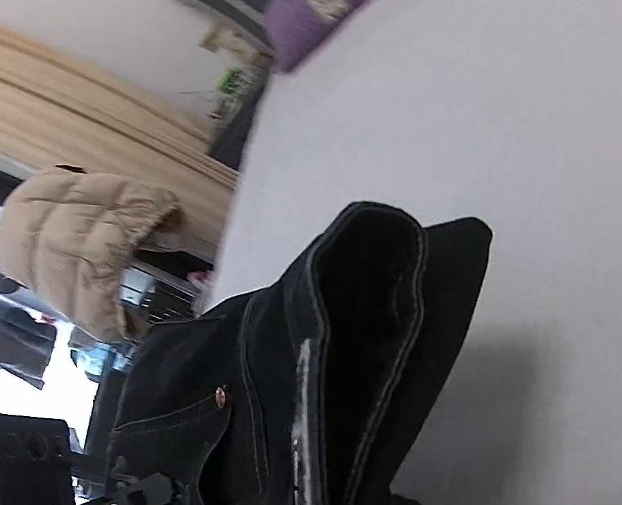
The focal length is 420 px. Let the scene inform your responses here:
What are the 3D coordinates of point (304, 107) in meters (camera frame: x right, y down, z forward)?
(-0.013, -0.271, 0.752)

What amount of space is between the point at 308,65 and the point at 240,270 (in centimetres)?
57.0

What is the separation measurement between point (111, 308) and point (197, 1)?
4.287ft

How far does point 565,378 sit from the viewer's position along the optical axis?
17.7 centimetres

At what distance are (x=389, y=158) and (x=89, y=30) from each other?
6.497ft

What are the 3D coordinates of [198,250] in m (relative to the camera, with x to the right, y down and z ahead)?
(-0.438, -0.018, 1.618)

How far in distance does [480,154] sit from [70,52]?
7.146 feet

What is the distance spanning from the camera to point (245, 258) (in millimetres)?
600

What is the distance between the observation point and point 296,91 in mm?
858

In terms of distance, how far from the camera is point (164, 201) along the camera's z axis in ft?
4.55

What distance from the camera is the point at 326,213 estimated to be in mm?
469

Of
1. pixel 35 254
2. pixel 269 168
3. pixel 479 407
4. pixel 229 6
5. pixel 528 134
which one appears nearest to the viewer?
pixel 479 407

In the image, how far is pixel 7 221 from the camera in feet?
3.78

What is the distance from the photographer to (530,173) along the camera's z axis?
265 mm

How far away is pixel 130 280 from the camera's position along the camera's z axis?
1.55 metres

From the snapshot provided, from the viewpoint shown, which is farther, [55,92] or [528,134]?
[55,92]

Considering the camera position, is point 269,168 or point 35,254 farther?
point 35,254
